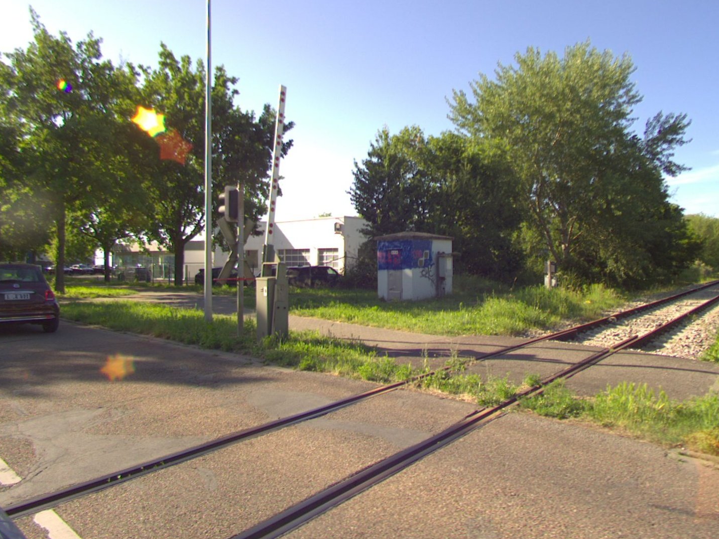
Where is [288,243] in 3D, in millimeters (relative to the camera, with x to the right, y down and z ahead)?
(-7496, -2711, 54144)

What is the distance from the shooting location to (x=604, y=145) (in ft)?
127

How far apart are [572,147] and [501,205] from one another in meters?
7.00

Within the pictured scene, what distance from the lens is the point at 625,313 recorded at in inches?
575

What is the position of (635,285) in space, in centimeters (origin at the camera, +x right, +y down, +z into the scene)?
(2528, 143, 4513)

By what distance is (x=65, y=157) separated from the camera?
19.0m

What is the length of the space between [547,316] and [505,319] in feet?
6.93

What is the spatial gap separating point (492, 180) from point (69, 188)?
21.0 m

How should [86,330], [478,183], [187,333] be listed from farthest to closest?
1. [478,183]
2. [86,330]
3. [187,333]

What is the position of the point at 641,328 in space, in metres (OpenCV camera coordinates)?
(7.34, 1.48, 12.83)

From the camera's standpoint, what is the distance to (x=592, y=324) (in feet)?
44.3

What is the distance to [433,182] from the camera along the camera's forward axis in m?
29.3

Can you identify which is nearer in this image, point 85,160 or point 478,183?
point 85,160

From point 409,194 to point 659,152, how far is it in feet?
74.0

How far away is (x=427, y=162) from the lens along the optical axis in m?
28.9

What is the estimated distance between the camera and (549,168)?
105 feet

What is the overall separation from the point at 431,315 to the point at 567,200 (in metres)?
23.3

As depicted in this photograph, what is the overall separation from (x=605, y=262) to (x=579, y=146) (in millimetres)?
14811

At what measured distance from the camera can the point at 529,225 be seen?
107 ft

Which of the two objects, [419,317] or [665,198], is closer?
[419,317]

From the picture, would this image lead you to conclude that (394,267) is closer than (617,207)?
Yes

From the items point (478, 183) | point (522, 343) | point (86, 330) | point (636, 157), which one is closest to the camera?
point (522, 343)

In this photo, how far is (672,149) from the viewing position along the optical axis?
3633 centimetres
